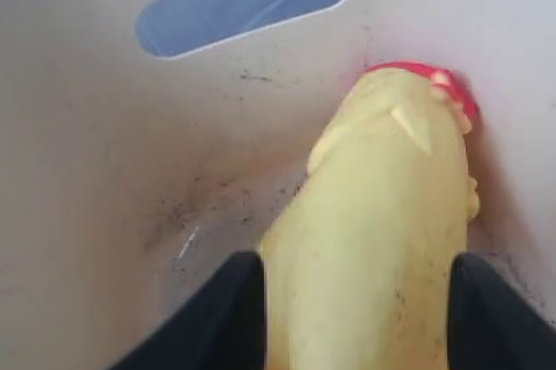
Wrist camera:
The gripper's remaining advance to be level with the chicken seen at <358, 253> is 45 mm.
